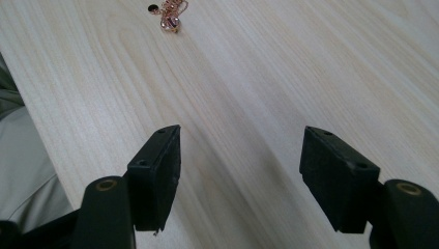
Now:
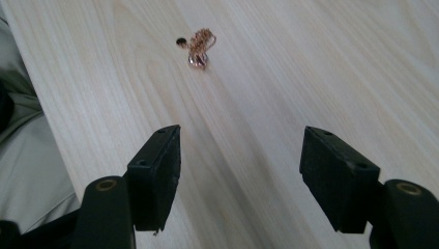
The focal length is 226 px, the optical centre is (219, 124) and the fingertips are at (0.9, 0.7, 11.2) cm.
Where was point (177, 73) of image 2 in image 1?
[150, 37]
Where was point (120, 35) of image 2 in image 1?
[91, 5]
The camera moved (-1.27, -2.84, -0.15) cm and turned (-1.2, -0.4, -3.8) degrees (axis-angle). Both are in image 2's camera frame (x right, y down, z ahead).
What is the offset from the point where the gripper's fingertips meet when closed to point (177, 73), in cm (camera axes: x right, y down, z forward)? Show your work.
Match in image 1: (150, 37)
Lens distortion: small
Corrected for the turn = (150, 37) rotated by (1.2, 0.4, 3.8) degrees = (157, 27)
Parallax in y = 27 - 73 = -46 px
Pixels from centre = 27 - 124 = -97 px
Depth = (focal length · move down - pixels from centre · move ahead) / parallax = (226 · (-2.84) - (-97) · (-0.15)) / (-46) = (-641.84 - 14.55) / (-46) = -656.39 / (-46) = 14.3 cm
Right of the camera = (x - centre x) · depth / focal length = (177 - 219) · 14.3 / 226 = -2.7 cm
Down from the camera = (y - centre y) · depth / focal length = (73 - 124) · 14.3 / 226 = -3.2 cm
Offset = (right, down, depth) - fingertips = (-2.7, -3.2, 14.3) - (0.9, 0.7, 11.2) = (-3.6, -3.9, 3.1) cm
Would the fingertips close on that exact spot? no
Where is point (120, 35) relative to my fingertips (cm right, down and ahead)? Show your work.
Match in image 1: (91, 5)
Lens distortion: small
Corrected for the turn = (91, 5) rotated by (1.2, 0.4, 3.8) degrees = (100, -9)
Parallax in y = -9 - 35 = -44 px
Pixels from centre = -9 - 124 = -133 px
Depth = (focal length · move down - pixels from centre · move ahead) / parallax = (226 · (-2.84) - (-133) · (-0.15)) / (-44) = (-641.84 - 19.95) / (-44) = -661.79 / (-44) = 15.0 cm
Right of the camera = (x - centre x) · depth / focal length = (120 - 219) · 15.0 / 226 = -6.6 cm
Down from the camera = (y - centre y) · depth / focal length = (35 - 124) · 15.0 / 226 = -5.9 cm
Offset = (right, down, depth) - fingertips = (-6.6, -5.9, 15.0) - (0.9, 0.7, 11.2) = (-7.5, -6.6, 3.8) cm
Would the fingertips close on that exact spot? no
